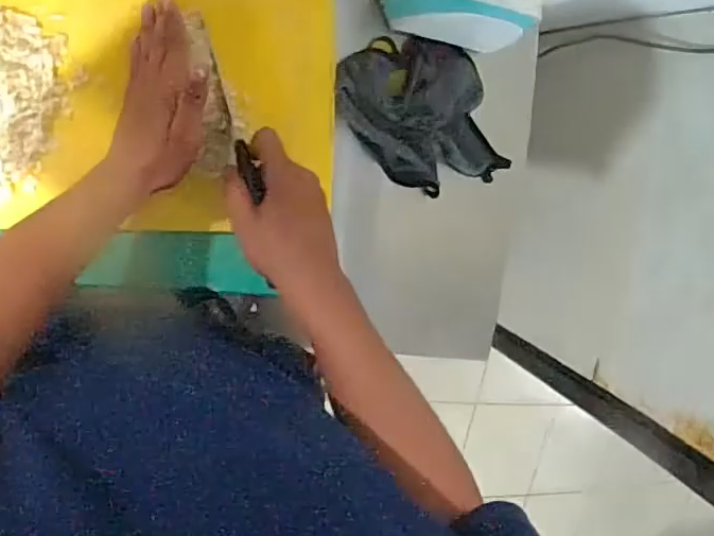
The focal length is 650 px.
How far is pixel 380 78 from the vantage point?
2.114 feet

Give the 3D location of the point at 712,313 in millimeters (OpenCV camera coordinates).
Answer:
(496, 57, 794)

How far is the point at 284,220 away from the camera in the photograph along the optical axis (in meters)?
0.54

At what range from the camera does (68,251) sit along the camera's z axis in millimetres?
434

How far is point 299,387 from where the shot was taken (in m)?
0.45

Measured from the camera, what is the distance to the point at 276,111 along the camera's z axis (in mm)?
596

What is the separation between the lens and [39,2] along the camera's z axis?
20.73 inches

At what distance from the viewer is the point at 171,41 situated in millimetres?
531

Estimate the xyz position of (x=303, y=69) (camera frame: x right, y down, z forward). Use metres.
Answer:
(-0.045, -0.189, 0.608)

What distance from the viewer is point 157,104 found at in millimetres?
518

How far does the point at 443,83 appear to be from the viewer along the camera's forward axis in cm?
67.2

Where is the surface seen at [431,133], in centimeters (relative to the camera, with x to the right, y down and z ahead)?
(8.1, -13.7, 66.7)
